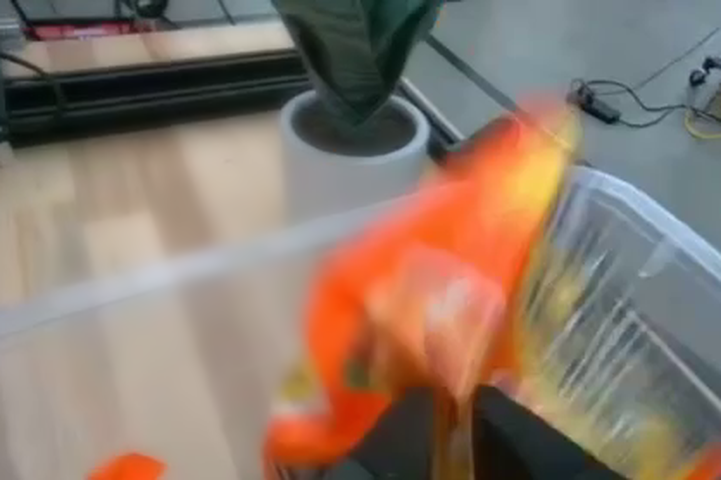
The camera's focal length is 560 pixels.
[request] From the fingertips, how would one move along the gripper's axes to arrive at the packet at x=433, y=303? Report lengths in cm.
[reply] Left by 0.3 cm, then up by 1.9 cm, then forward by 1.0 cm
